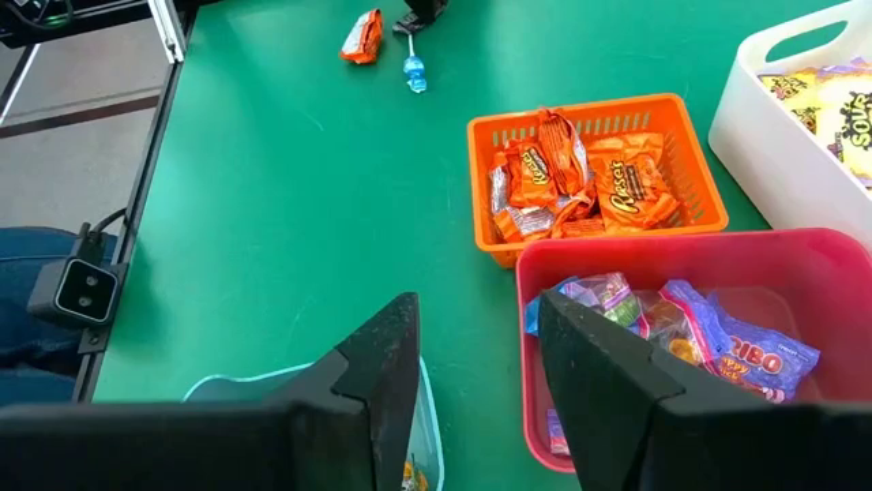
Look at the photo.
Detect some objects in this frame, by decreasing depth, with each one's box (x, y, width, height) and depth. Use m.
orange candy package: [339, 10, 44, 54], 0.457 m
orange candy package: [495, 139, 64, 70], 0.319 m
orange candy package: [538, 108, 52, 87], 0.316 m
orange candy package: [493, 206, 62, 37], 0.312 m
orange candy package: [550, 215, 55, 24], 0.311 m
yellow candy bag: [760, 68, 60, 66], 0.310 m
orange candy package: [552, 194, 43, 43], 0.308 m
orange candy package: [587, 134, 93, 99], 0.305 m
orange plastic basket: [467, 94, 262, 175], 0.301 m
light blue plastic bin: [183, 359, 261, 132], 0.282 m
white plastic bin: [708, 0, 164, 248], 0.279 m
red plastic bin: [516, 229, 356, 243], 0.265 m
blue candy bag: [708, 293, 112, 109], 0.265 m
blue candy bag: [640, 280, 92, 94], 0.260 m

